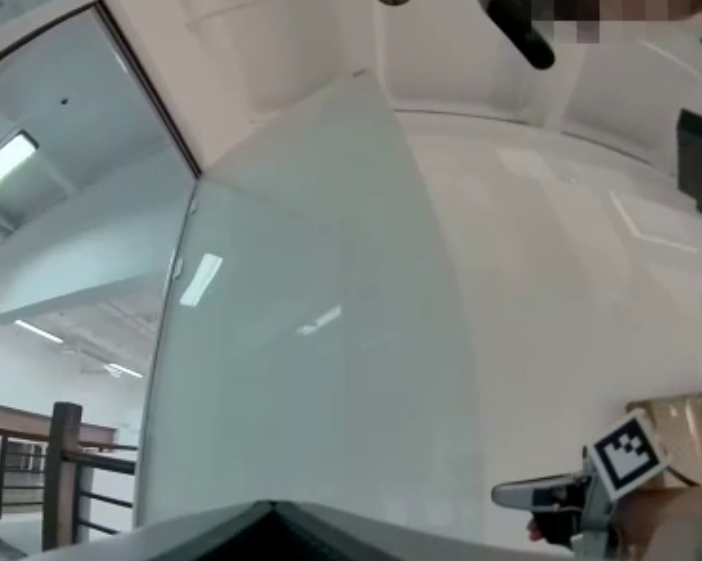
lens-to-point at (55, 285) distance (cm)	158.7
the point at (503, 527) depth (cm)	70.8
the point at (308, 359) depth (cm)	53.0
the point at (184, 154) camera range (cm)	116.4
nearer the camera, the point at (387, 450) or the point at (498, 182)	point at (387, 450)
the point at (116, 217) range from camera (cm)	190.1
